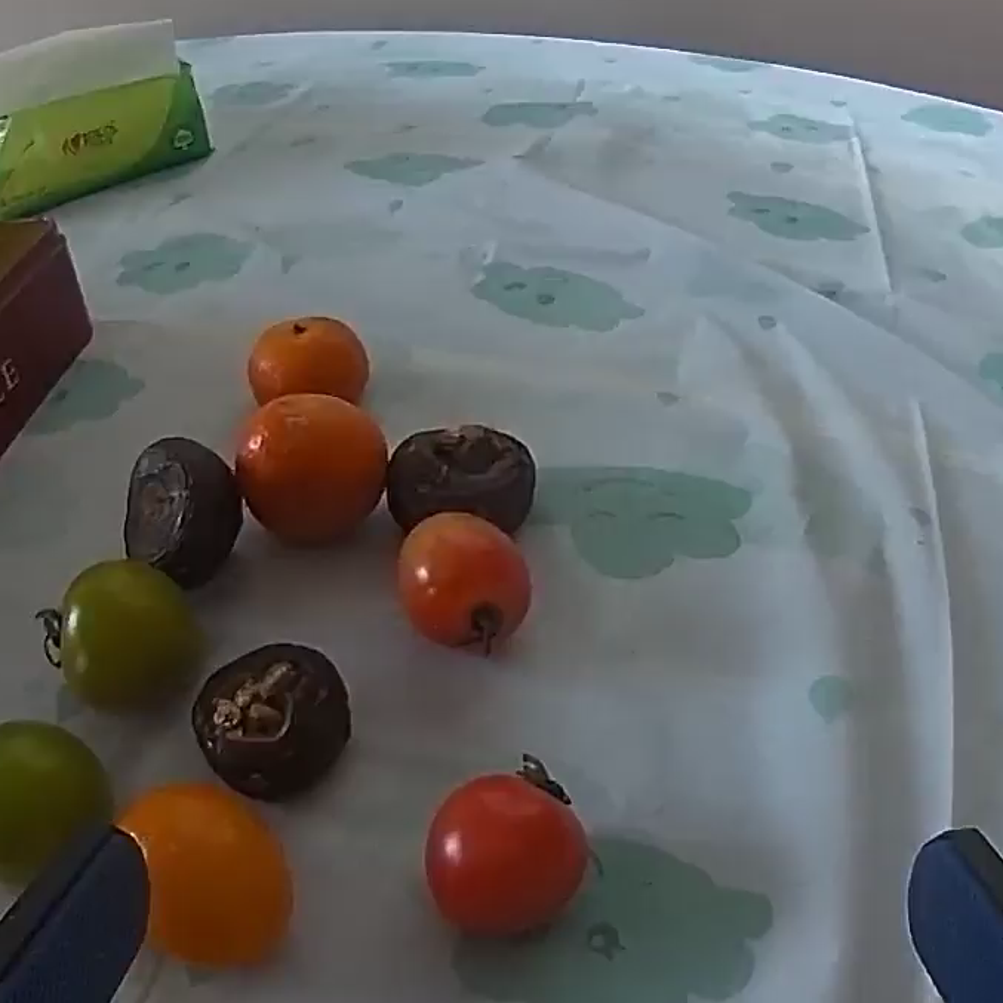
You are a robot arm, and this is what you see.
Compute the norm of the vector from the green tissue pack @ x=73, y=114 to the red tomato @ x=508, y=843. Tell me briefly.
~44.1cm
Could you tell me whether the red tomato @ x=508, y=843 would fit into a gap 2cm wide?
no
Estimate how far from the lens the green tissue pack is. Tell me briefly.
About 39.7cm from the camera.
